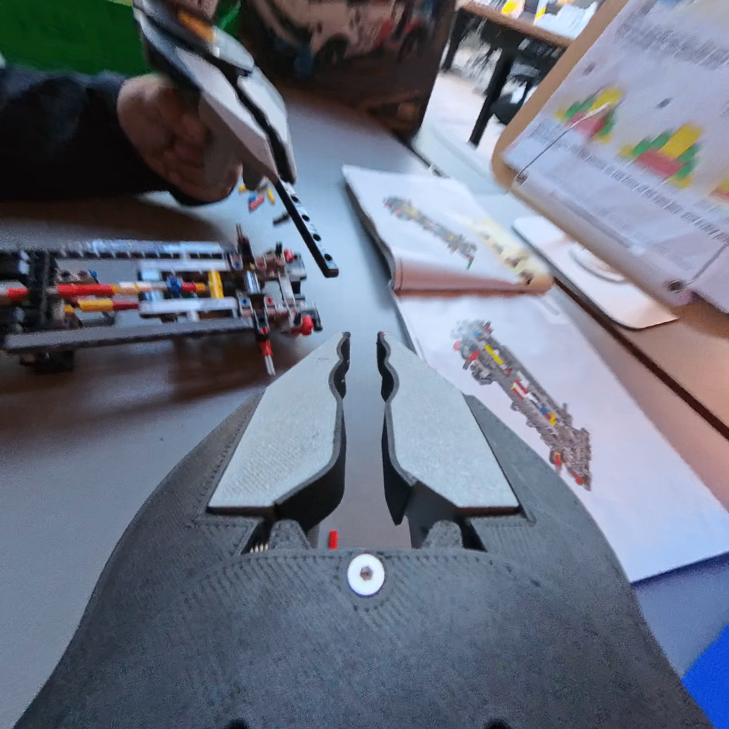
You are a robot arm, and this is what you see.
less depth (the point at column 200, row 353 vs the brick model at column 158, row 291): the brick model at column 158, row 291
the point at column 121, row 3 to the point at column 671, row 441 depth separation: 0.10 m
the point at column 671, row 441 ↔ the brick model at column 158, row 291 distance: 0.41 m
